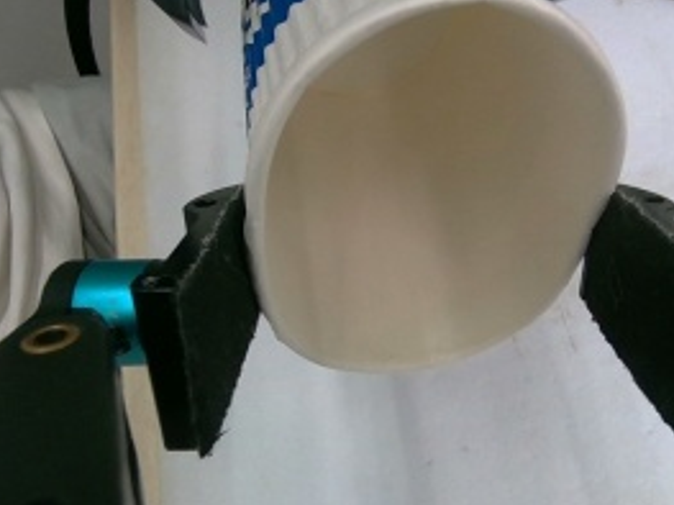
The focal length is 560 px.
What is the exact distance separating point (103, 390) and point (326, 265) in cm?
5.8

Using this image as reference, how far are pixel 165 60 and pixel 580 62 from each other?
9.28 inches

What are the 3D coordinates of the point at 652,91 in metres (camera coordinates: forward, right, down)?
(0.266, 0.158, -0.081)

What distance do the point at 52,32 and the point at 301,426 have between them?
3.633 ft

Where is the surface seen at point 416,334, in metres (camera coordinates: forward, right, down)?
(0.123, 0.018, 0.018)

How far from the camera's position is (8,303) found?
0.949 feet

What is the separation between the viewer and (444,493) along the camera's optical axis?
19.7 centimetres

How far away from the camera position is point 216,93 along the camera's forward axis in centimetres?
27.0

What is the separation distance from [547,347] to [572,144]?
137mm

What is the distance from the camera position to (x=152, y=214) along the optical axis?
24.5 cm

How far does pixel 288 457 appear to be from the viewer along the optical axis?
0.20 meters

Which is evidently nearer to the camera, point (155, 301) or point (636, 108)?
point (155, 301)

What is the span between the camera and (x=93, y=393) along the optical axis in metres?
0.06

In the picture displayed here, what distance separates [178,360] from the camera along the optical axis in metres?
0.08

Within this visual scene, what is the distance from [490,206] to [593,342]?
0.425 feet

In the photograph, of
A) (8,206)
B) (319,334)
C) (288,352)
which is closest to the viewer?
(319,334)

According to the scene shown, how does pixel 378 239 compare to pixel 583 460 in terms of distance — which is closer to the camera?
pixel 378 239

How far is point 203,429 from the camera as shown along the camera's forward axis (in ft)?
0.28

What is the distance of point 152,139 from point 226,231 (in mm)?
186

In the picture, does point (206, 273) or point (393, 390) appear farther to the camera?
point (393, 390)

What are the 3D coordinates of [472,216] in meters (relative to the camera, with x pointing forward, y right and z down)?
(0.120, 0.030, -0.008)

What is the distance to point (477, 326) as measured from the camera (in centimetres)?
12.4

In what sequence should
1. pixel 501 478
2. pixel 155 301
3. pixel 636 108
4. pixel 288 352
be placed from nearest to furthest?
pixel 155 301, pixel 501 478, pixel 288 352, pixel 636 108
